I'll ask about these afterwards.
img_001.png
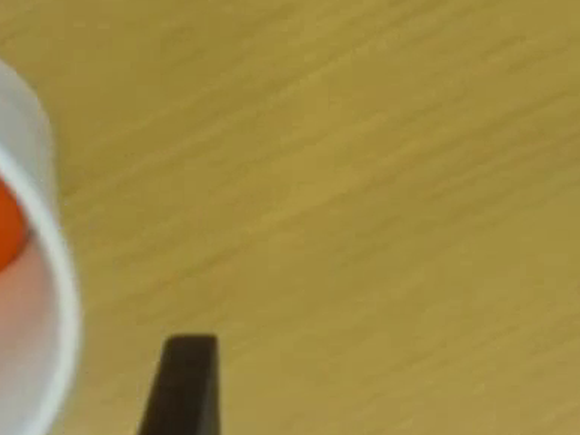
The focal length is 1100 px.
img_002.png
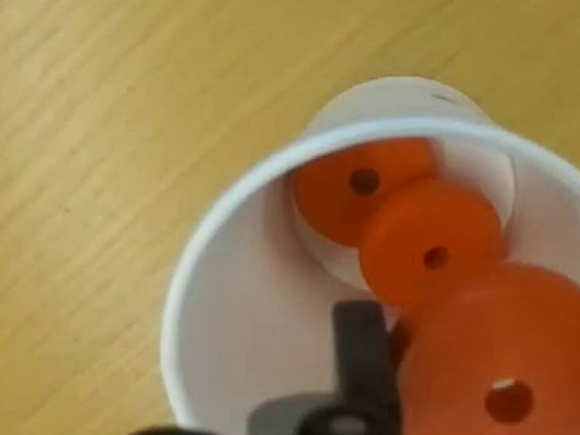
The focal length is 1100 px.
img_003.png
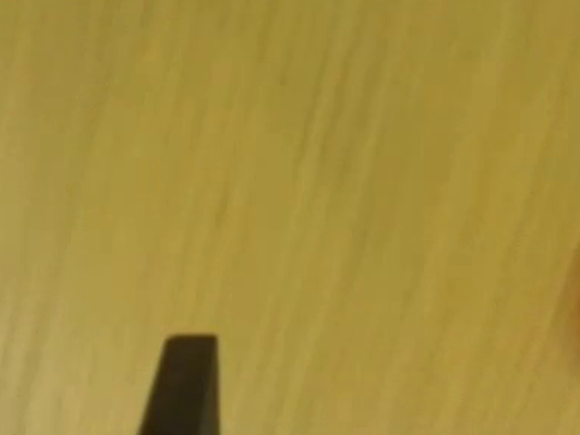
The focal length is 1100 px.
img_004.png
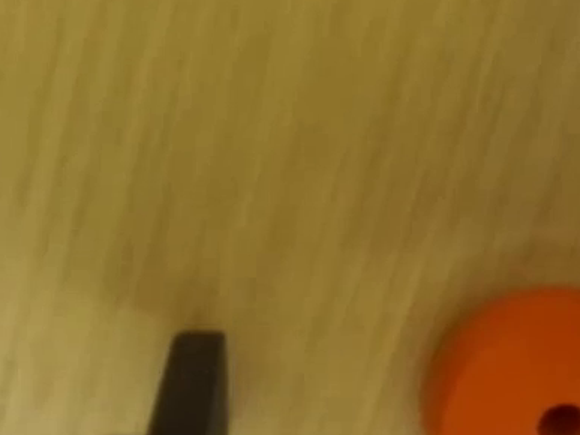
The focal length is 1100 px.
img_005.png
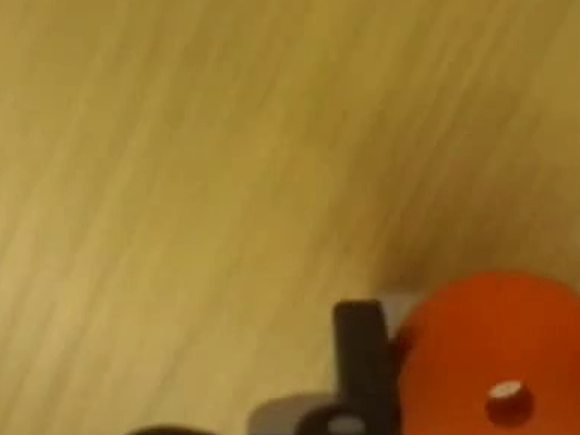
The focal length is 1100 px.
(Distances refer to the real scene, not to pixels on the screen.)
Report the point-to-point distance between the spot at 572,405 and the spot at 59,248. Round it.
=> 0.09 m
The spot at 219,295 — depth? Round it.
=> 0.19 m
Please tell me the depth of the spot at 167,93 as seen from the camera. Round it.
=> 0.18 m
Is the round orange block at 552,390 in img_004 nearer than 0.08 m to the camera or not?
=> no
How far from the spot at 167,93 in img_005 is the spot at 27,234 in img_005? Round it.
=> 0.04 m
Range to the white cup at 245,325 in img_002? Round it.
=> 0.23 m
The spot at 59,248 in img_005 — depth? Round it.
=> 0.19 m
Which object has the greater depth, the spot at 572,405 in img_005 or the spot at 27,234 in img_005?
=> the spot at 27,234 in img_005
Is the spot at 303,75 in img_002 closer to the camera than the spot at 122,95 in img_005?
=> no
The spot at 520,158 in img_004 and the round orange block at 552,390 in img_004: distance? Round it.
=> 0.03 m
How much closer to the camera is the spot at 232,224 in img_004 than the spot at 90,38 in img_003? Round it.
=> 0.05 m
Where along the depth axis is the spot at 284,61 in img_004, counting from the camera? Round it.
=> 0.15 m
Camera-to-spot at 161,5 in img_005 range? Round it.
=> 0.17 m
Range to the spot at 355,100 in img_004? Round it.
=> 0.15 m
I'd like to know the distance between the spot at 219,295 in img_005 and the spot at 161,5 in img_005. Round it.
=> 0.05 m
